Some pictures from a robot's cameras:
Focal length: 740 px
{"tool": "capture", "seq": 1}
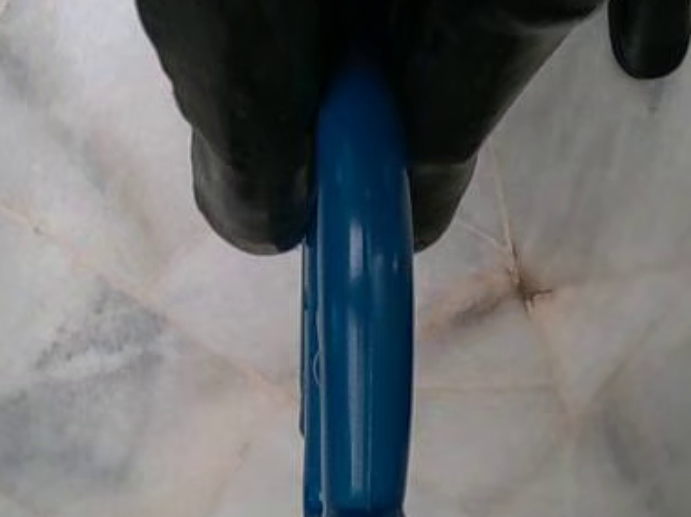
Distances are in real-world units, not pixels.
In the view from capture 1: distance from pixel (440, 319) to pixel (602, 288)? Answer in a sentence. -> The vector from pixel (440, 319) to pixel (602, 288) has a length of 150 mm.
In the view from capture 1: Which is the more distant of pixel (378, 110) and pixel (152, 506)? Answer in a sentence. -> When pixel (378, 110) and pixel (152, 506) are compared by camera distance, the farther is pixel (152, 506).
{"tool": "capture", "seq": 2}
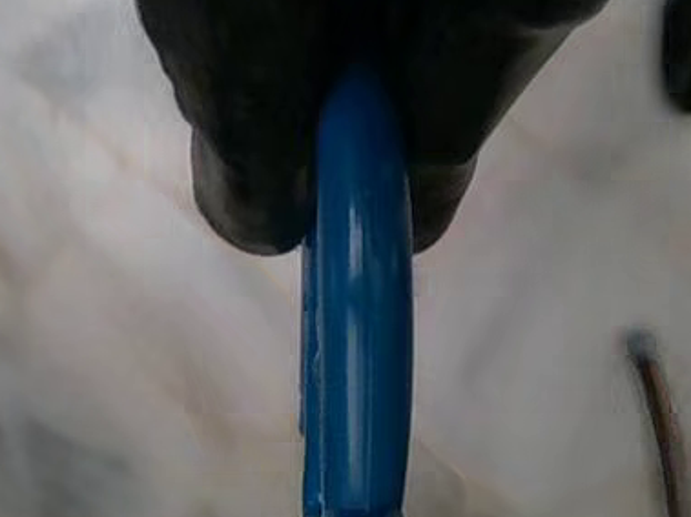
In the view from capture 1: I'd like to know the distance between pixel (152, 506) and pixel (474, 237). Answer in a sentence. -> As the crow flies, pixel (152, 506) to pixel (474, 237) is 393 mm.
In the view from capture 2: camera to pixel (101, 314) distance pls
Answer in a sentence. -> The range from the camera to pixel (101, 314) is 718 mm.
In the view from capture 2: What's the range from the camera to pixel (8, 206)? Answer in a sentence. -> Pixel (8, 206) is at a depth of 710 mm.
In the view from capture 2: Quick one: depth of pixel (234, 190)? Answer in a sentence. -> The estimated depth of pixel (234, 190) from the camera is 80 mm.
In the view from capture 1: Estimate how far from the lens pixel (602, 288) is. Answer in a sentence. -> The depth of pixel (602, 288) is 680 mm.
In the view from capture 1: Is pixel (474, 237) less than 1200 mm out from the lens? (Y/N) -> Y
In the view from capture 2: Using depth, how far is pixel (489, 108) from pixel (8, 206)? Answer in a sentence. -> Between pixel (489, 108) and pixel (8, 206), the distance is 728 mm.
